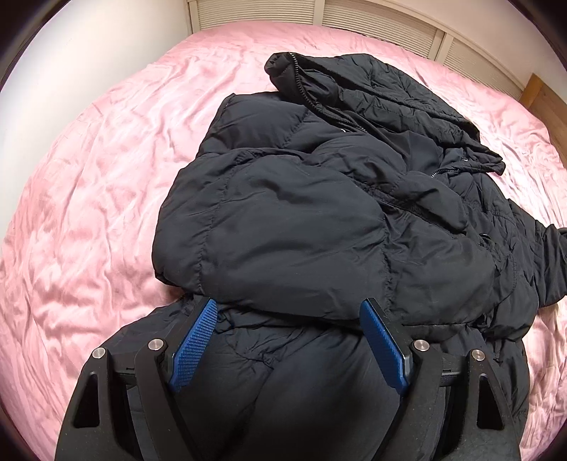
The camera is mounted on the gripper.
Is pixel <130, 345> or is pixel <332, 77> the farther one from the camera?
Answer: pixel <332, 77>
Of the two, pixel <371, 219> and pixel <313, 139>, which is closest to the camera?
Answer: pixel <371, 219>
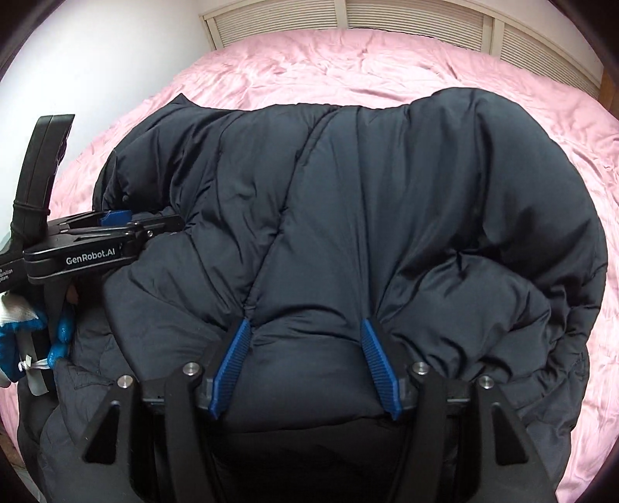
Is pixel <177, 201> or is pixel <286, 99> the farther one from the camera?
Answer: pixel <286, 99>
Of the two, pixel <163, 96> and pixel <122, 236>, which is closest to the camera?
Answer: pixel <122, 236>
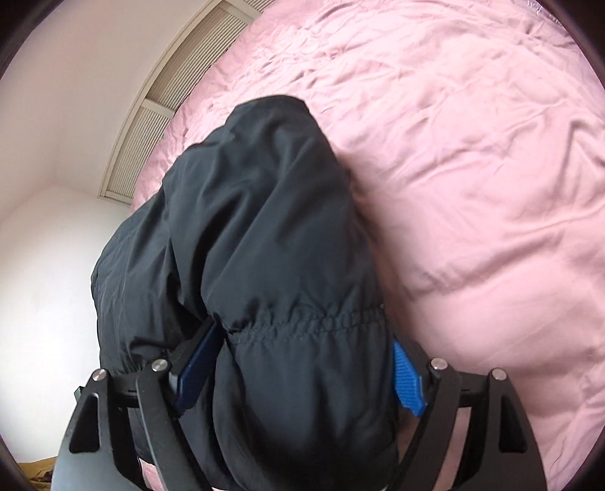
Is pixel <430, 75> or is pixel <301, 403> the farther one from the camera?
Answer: pixel <430, 75>
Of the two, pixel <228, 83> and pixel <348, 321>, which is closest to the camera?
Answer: pixel <348, 321>
